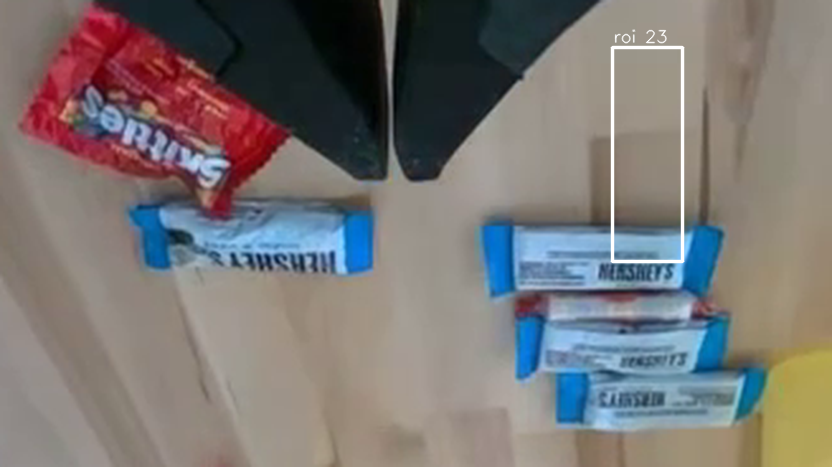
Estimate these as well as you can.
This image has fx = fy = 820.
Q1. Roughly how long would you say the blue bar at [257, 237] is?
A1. Somewhere around 9.4cm.

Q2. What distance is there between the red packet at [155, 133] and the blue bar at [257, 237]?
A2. They're about 5.3cm apart.

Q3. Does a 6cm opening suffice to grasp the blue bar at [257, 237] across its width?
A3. yes

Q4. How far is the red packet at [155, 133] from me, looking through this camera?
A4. 29.3cm.

